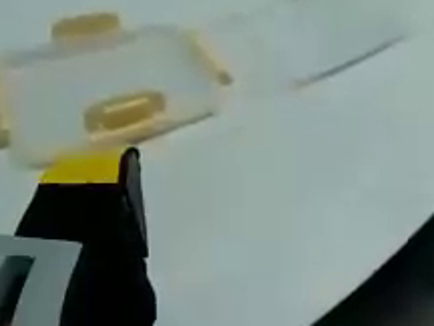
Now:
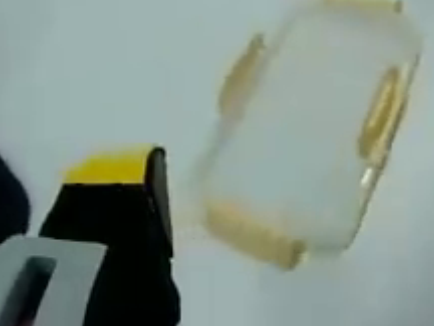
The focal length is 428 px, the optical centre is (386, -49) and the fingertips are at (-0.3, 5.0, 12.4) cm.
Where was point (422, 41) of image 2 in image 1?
[217, 111]
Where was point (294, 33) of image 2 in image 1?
[147, 37]
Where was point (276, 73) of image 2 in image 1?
[114, 53]
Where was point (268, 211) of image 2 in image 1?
[15, 112]
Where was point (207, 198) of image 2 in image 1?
out of view
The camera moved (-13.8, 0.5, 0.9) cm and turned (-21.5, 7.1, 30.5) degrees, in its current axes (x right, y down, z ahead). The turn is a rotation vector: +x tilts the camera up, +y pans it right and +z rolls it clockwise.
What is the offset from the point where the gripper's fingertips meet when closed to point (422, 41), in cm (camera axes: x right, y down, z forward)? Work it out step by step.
In image 1: (217, 111)
Lens distortion: large, but it mostly cancels out here
Corrected for the turn = (217, 111) rotated by (21.5, -7.1, -30.5) degrees = (235, 26)
Parallax in x = 235 - 422 = -187 px
Pixels from centre = 235 - 386 = -151 px
Depth = (focal length * move right - pixels from centre * move ahead) / parallax = (428 * (-13.8) - (-151) * 0.9) / (-187) = (-5906.4 - (-135.9)) / (-187) = -5770.5 / (-187) = 30.9 cm
Right of the camera = (x - centre x) * depth / focal length = (422 - 386) * 30.9 / 428 = 2.6 cm
Down from the camera = (y - centre y) * depth / focal length = (41 - (-49)) * 30.9 / 428 = 6.5 cm
Offset = (right, down, depth) - fingertips = (2.6, 6.5, 30.9) - (-0.3, 5.0, 12.4) = (2.9, 1.5, 18.5) cm
Between the fingers? no
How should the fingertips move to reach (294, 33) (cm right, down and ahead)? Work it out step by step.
In image 1: (147, 37)
Lens distortion: too large to triangulate
Estimated depth ≈ 31.4 cm
Right of the camera ≈ -7.0 cm
Down from the camera ≈ 6.1 cm
Offset = (right, down, depth) - fingertips = (-7.0, 6.1, 31.4) - (-0.3, 5.0, 12.4) = (-6.7, 1.1, 19.0) cm
Between the fingers? no
